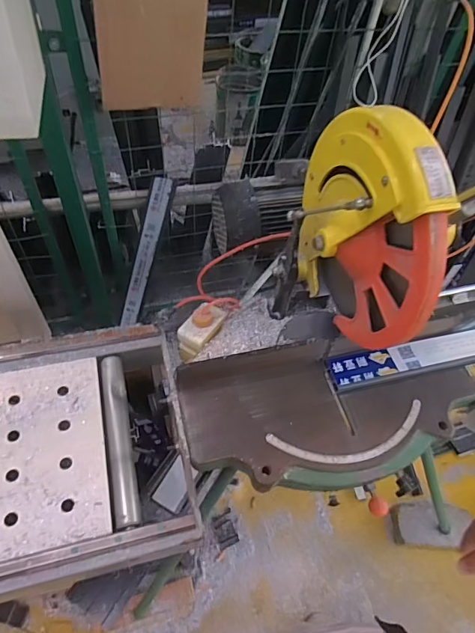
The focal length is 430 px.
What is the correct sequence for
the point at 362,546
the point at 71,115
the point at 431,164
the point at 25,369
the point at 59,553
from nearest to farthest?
the point at 431,164 → the point at 59,553 → the point at 25,369 → the point at 71,115 → the point at 362,546

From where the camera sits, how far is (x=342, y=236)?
567mm

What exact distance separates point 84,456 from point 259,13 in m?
2.609

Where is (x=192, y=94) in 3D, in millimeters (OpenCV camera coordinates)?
(-103, -511, 987)

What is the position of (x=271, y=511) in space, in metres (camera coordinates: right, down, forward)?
(0.109, 0.626, 1.376)

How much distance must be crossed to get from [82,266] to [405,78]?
104.9 centimetres

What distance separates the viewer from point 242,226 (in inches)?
31.04

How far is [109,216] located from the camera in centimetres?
125.5

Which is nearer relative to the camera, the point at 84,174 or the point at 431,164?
the point at 431,164

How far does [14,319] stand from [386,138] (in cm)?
85.5

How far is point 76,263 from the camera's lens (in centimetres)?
134.0

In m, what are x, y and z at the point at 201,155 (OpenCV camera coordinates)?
(-0.099, -0.449, 1.192)

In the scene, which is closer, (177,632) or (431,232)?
(431,232)

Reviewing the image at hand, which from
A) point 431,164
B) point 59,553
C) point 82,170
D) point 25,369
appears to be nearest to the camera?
point 431,164

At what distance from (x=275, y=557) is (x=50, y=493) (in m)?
0.903

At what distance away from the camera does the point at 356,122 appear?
0.524 m

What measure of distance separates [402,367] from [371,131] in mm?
468

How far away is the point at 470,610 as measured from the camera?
1.215 m

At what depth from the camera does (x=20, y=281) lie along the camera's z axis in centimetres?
90.5

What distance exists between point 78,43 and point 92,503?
0.877m

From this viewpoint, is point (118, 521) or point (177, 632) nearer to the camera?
point (118, 521)

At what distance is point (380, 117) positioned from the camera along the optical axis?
19.32 inches

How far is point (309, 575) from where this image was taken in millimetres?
1296
